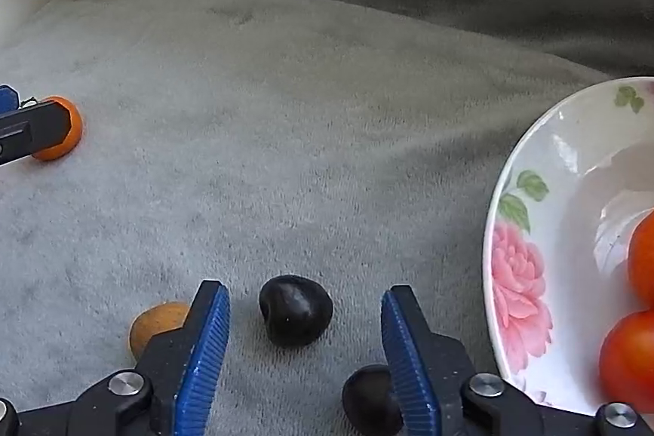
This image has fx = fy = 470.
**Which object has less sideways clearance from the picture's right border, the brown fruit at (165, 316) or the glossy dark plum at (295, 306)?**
the glossy dark plum

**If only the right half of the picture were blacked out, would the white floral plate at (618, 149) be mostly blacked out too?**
yes

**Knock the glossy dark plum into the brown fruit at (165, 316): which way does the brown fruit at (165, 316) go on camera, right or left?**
left

